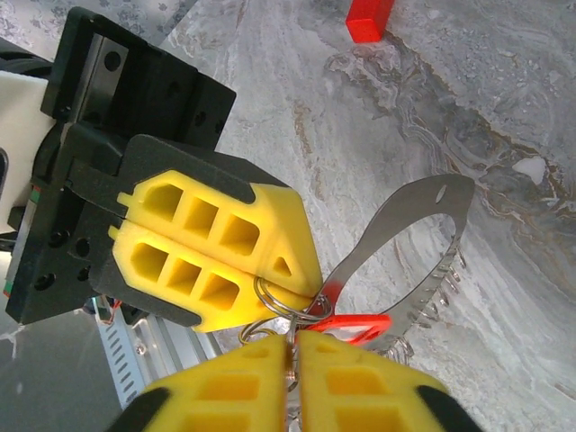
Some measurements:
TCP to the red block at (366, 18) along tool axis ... 30.7 centimetres
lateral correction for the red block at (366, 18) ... 7.3 centimetres to the right
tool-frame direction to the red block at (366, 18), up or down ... up
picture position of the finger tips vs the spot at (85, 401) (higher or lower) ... higher
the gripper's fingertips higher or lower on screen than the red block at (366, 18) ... lower
